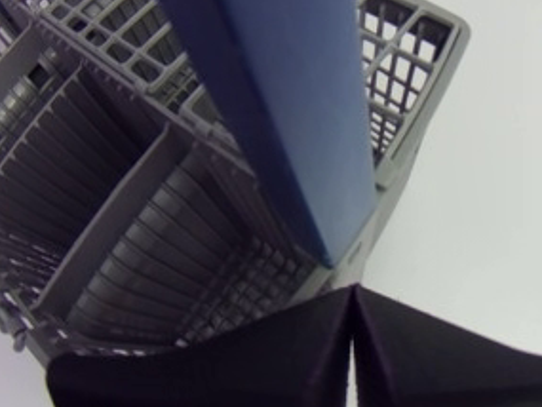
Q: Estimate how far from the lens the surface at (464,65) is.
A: 24.0 centimetres.
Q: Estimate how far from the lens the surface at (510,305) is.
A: 18.8 centimetres.
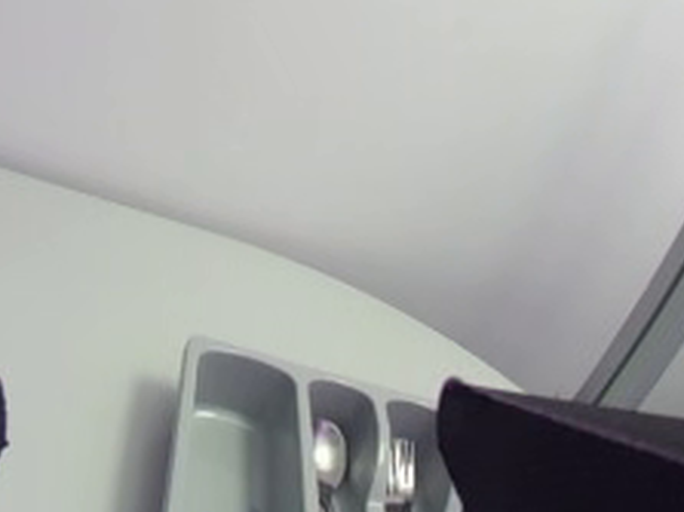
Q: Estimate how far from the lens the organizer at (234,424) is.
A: 52.0 centimetres.
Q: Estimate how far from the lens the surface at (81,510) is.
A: 38.7 centimetres.
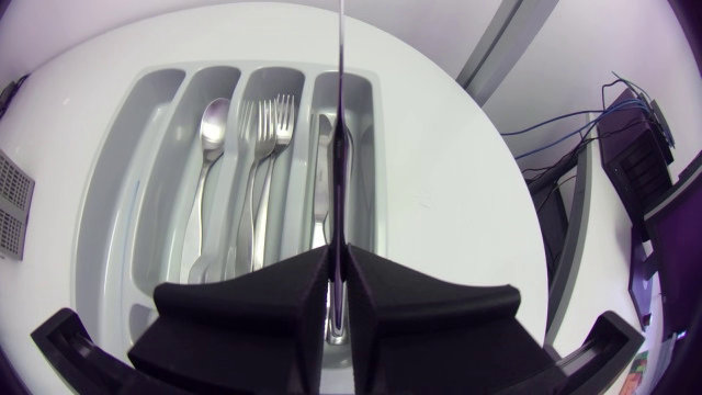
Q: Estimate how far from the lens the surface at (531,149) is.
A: 72.0 centimetres.
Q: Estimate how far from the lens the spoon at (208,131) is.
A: 22.9 centimetres.
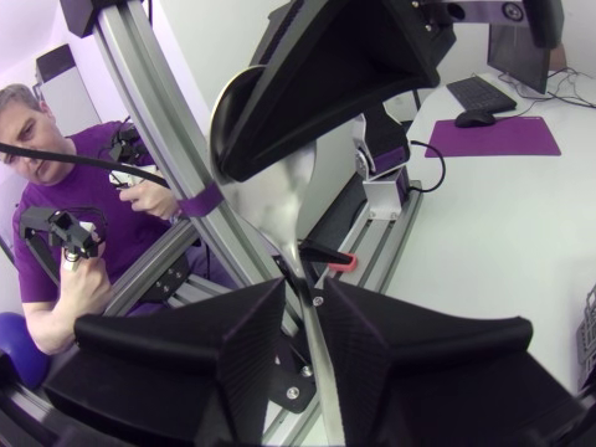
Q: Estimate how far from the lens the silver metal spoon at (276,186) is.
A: 11.1 centimetres.
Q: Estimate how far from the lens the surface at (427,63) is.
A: 7.9 centimetres.
